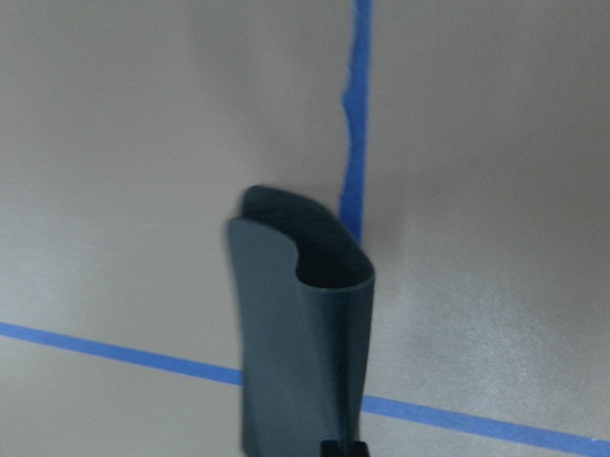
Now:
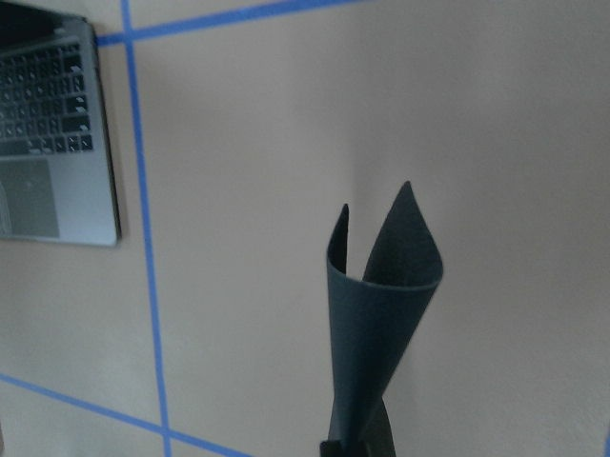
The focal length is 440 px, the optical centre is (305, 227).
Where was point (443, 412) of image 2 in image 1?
[124, 187]
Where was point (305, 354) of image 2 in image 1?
out of view
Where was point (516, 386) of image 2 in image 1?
[211, 121]
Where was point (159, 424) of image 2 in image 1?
out of view
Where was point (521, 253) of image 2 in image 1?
out of view
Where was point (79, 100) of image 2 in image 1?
out of view
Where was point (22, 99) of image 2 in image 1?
out of view
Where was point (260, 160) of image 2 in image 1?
out of view
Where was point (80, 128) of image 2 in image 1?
out of view
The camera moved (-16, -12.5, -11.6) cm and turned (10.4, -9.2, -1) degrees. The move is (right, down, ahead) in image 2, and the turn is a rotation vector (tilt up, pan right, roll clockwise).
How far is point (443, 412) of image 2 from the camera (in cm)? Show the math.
Match in image 1: (124, 187)
Lens distortion: small
Corrected for the turn = (124, 187) rotated by (-10.4, 9.2, 1) degrees = (202, 265)
Disparity in x = 202 - 443 = -241 px
Pixels from centre = 202 - 305 = -103 px
Depth = (focal length × move right - pixels from centre × move ahead) / disparity = (440 × (-16) - (-103) × (-11.6)) / (-241) = (-7040 - 1194.8) / (-241) = -8234.8 / (-241) = 34.2 cm
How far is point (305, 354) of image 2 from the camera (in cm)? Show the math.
Match in image 1: out of view, so can't triangulate
Depth ≈ 38.4 cm
